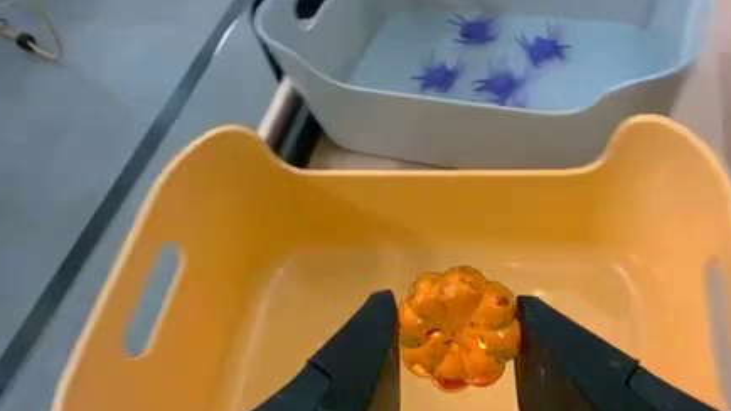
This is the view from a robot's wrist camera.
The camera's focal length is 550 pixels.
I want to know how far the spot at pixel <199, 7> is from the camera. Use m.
2.09 m, roughly.
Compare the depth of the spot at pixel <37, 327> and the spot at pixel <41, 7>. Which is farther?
The spot at pixel <41, 7>, by depth.
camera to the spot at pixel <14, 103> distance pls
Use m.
It's roughly 2.03 m from the lens.
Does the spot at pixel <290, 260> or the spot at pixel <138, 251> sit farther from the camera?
the spot at pixel <290, 260>
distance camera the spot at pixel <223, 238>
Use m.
Approximately 0.24 m.
